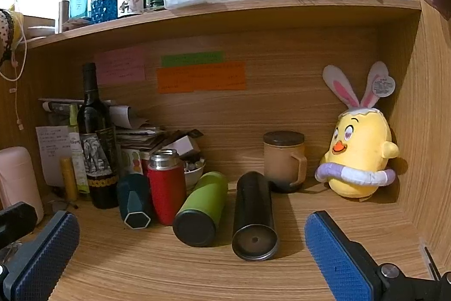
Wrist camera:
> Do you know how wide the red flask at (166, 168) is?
6.0 cm
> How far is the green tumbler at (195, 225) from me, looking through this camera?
37.6 cm
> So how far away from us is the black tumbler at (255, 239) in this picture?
33.7 cm
